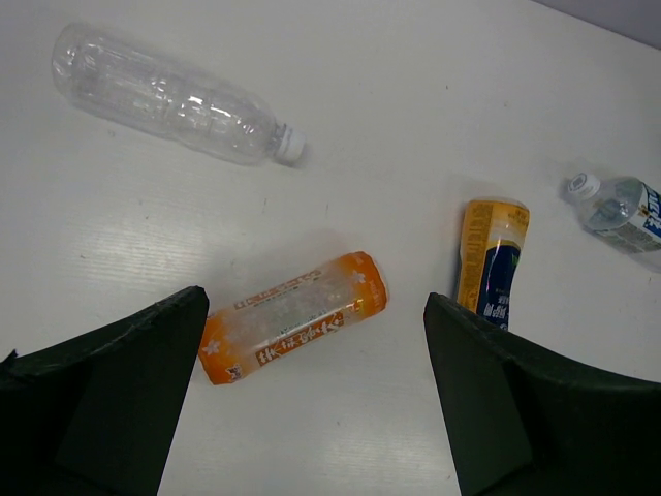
What's the remaining forward stroke to the bottle @ (118, 80) (cm)? Leave out the unit.
=> 24.1
From the fingertips, how far forward (along the gripper axis) is the dark blue label @ (501, 262) (cm)? Leave out the unit.
=> 16.8
